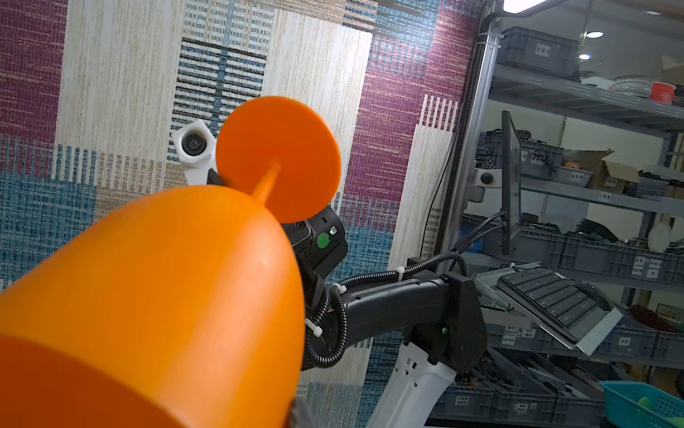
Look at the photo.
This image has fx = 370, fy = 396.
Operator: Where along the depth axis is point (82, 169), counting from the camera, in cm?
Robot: 61.0 cm
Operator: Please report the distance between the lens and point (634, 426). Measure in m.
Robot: 1.498 m
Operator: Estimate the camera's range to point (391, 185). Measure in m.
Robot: 0.825 m
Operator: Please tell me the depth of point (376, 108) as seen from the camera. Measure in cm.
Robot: 77.9 cm
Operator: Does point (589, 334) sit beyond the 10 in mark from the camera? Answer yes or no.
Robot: yes
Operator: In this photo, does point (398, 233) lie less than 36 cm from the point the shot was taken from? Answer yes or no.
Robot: no
